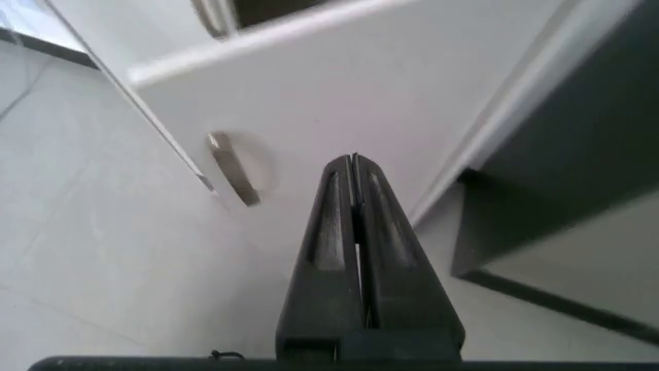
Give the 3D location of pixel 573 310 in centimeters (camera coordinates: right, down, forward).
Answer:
(66.3, 34.0, 90.0)

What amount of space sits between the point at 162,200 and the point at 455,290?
93.6cm

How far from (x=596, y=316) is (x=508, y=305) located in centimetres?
21.7

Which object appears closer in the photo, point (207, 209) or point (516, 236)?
point (516, 236)

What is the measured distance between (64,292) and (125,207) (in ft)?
0.95

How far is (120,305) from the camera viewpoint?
97.1cm

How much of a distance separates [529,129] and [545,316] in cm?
56.4

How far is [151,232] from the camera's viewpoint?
3.412ft

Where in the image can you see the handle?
(235, 174)

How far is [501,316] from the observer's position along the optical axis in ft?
3.05

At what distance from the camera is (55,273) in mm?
1006

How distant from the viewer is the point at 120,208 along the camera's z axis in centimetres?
106.6

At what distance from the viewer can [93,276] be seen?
3.282 ft

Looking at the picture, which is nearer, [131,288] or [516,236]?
[516,236]

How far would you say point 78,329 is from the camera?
0.95m

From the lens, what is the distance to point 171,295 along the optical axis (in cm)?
97.9

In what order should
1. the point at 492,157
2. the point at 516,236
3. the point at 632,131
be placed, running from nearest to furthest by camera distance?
the point at 632,131, the point at 516,236, the point at 492,157

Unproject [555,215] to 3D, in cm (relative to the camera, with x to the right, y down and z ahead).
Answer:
(35.5, 4.9, 52.0)
